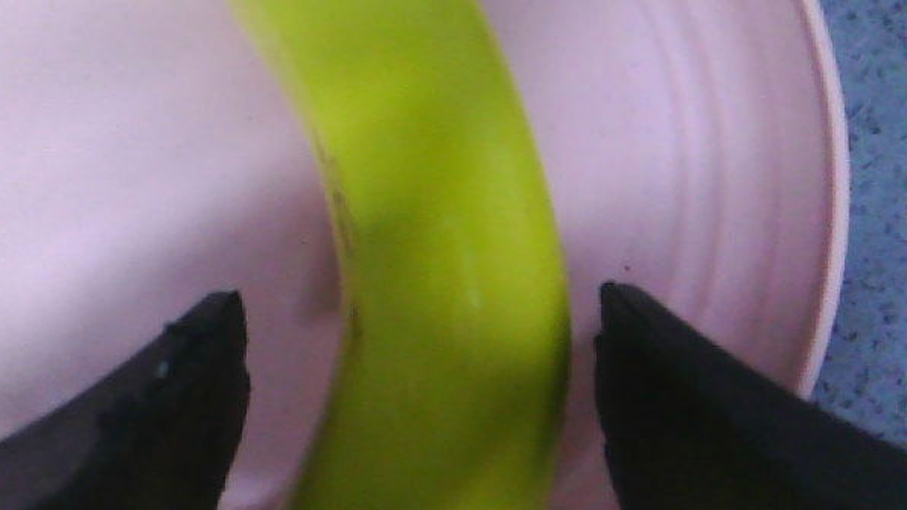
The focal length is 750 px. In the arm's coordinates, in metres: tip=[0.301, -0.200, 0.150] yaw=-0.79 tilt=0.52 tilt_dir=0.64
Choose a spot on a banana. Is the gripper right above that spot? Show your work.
Banana: at (428, 462)
Spot straight below the gripper: (416, 376)
Gap right in the image ≈ 0.002 m
Gap up in the image ≈ -0.012 m
Image right, in the arm's axes = (cos(yaw), sin(yaw)) = (cos(-0.79), sin(-0.79)) = (0.704, -0.710)
Image up, in the arm's axes = (-sin(yaw), cos(yaw)) = (0.710, 0.704)
Move = gap right · image right + gap up · image up = 0.002 · (0.704, -0.710) + (-0.012) · (0.710, 0.704) = (-0.007, -0.010) m
Goal = tip + move = (0.301, -0.200) + (-0.007, -0.010) = (0.294, -0.210) m
Length of the move = √((-0.007)² + (-0.010)²) = 0.012 m
Lined up (within 0.02 m)? 0.012 < 0.02, so yes
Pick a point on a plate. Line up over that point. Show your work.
Plate: at (124, 165)
Spot straight below the gripper: (416, 376)
Gap right in the image ≈ -0.055 m
Gap up in the image ≈ 0.036 m
Image right, in the arm's axes = (cos(yaw), sin(yaw)) = (cos(-0.79), sin(-0.79)) = (0.704, -0.710)
Image up, in the arm's axes = (-sin(yaw), cos(yaw)) = (0.710, 0.704)
Move = gap right · image right + gap up · image up = -0.055 · (0.704, -0.710) + 0.036 · (0.710, 0.704) = (-0.013, 0.064) m
Goal = tip + move = (0.301, -0.200) + (-0.013, 0.064) = (0.288, -0.136) m
Length of the move = √((-0.013)² + 0.064²) = 0.065 m
Lined up before the move (within 0.02 m)? 0.065 ≥ 0.02, so no
